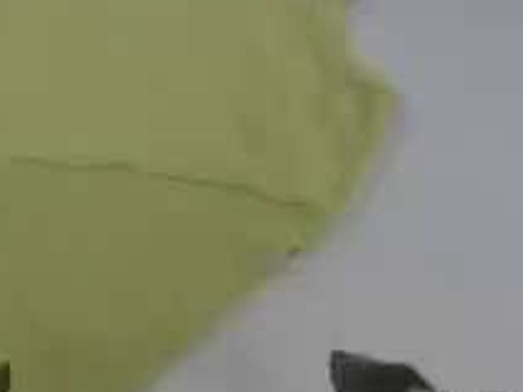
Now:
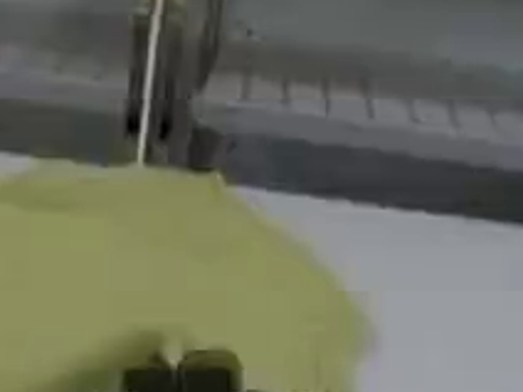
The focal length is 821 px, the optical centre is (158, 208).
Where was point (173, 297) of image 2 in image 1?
out of view
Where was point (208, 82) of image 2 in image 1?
out of view
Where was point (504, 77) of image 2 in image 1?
out of view
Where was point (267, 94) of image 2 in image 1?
out of view
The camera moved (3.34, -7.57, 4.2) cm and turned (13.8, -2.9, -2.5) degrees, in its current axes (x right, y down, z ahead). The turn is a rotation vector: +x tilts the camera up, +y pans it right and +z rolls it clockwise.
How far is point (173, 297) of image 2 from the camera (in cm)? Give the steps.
Same point in image 1: out of view, so can't triangulate
Estimated depth ≈ 48.5 cm
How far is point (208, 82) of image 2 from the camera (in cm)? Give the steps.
Same point in image 1: out of view, so can't triangulate
Estimated depth ≈ 117.4 cm
